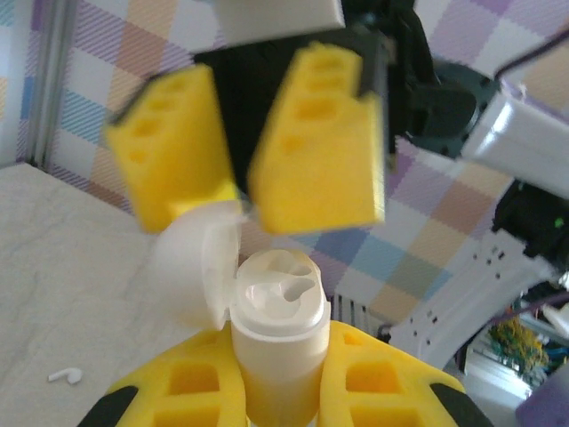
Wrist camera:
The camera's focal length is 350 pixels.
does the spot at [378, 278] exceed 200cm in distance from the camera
No.
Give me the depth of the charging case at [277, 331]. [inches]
2.5in.
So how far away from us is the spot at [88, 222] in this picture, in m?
0.643m.
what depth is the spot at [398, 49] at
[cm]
13.1cm.
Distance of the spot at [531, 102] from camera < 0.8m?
Yes.
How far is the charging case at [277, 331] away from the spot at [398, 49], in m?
0.117m.
